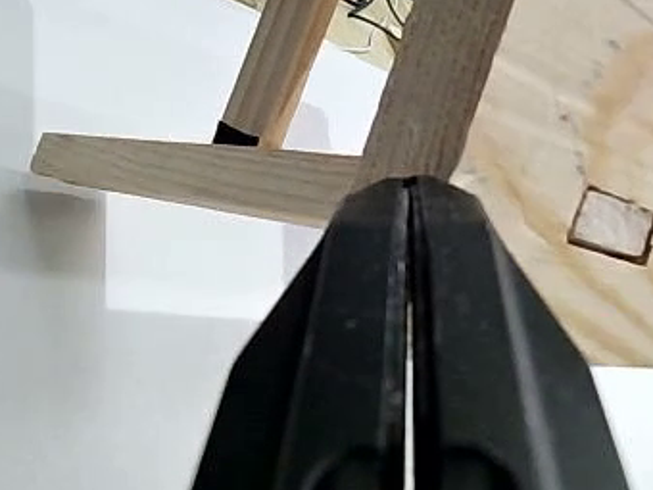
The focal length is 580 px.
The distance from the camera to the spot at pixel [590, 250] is 132 mm.
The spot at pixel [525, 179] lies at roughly 113 mm from the camera.
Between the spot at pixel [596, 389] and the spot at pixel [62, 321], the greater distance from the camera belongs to the spot at pixel [62, 321].
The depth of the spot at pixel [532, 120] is 110 mm.
